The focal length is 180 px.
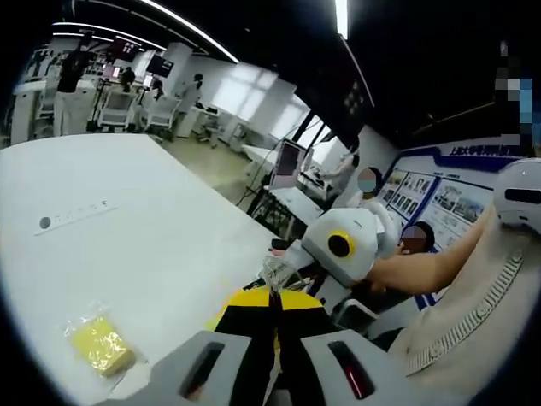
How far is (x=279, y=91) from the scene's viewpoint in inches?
170.87

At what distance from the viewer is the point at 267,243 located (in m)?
0.648

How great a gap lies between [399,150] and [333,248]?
500.9 centimetres

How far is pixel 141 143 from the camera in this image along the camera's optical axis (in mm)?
768

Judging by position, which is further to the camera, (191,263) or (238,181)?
(238,181)

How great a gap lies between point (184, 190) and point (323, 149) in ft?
13.954

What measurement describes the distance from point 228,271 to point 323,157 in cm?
444.1

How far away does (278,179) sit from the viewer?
849 mm

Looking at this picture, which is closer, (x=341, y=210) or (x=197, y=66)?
(x=341, y=210)

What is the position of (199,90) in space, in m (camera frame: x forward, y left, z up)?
(2.872, 1.412, 2.223)

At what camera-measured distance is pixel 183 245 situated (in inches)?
16.83

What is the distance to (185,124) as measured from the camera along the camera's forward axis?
3534 millimetres

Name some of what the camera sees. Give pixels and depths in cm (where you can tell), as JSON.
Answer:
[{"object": "clear bag", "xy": [100, 344]}, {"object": "monitor", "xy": [292, 161], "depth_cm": 92.9}]

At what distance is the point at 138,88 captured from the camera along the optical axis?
216.1cm

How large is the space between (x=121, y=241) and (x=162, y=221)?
5.90 inches

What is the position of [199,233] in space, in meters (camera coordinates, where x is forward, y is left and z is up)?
(0.503, 0.211, -0.091)

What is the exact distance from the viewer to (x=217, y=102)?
4703mm

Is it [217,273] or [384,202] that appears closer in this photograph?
[217,273]
